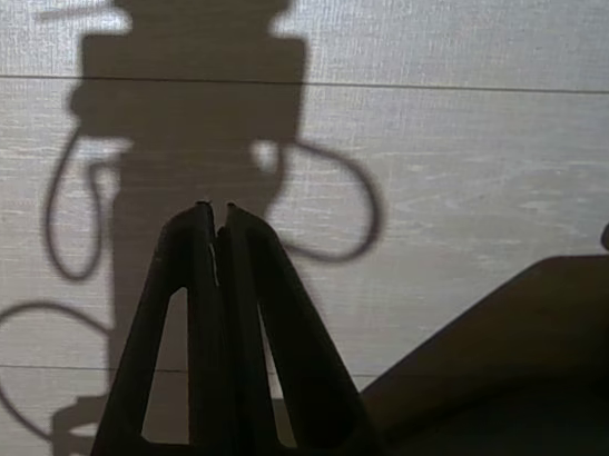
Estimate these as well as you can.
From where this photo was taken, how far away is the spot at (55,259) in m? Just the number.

0.439

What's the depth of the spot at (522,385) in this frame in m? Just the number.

0.531

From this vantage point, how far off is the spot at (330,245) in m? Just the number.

0.470

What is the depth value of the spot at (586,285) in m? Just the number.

0.512

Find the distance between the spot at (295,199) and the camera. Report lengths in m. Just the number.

0.455

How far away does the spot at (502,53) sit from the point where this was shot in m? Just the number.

0.446

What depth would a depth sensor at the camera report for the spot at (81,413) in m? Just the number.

0.484

